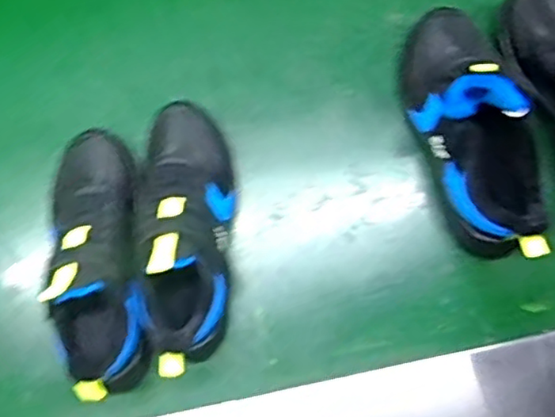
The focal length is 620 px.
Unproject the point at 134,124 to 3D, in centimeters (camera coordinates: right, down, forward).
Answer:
(-16.3, -9.6, 70.2)

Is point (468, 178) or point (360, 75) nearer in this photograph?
point (468, 178)

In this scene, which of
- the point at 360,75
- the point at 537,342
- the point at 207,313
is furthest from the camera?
the point at 360,75

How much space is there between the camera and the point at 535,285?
656 mm

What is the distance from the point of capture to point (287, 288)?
2.167ft

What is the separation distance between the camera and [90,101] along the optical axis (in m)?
0.709

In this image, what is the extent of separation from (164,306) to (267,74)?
0.294 meters

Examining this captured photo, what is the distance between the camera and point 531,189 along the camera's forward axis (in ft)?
1.937

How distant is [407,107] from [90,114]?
1.172 feet

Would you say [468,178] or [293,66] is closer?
[468,178]

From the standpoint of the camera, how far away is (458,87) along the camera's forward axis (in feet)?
1.864

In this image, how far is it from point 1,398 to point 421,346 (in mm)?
449

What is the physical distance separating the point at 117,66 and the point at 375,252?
357 millimetres

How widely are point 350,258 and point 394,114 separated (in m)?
0.167

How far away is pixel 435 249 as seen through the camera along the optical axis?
26.36 inches

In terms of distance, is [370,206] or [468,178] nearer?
[468,178]

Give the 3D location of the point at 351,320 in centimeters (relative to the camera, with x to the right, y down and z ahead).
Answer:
(7.7, 11.6, 64.8)

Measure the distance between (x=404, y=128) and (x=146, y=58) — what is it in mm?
301

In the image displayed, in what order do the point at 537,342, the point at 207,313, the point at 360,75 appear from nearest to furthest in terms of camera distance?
the point at 207,313 → the point at 537,342 → the point at 360,75

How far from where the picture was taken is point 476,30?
66.1 cm

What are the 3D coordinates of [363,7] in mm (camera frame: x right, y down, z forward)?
(100, -233, 725)

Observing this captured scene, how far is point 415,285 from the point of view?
653 millimetres

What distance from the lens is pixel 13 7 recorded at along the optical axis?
2.381 ft
